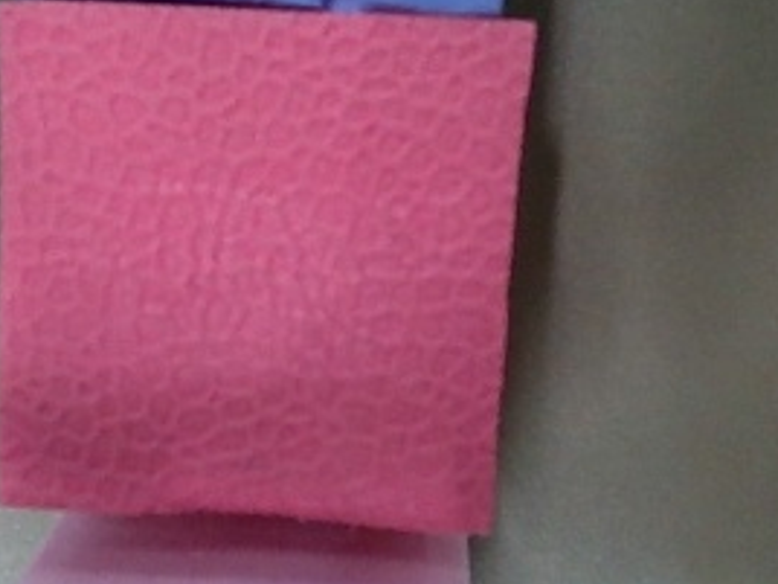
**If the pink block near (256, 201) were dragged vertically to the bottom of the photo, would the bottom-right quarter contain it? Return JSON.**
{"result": "no"}

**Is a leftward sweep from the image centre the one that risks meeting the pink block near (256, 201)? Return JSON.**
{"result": "yes"}

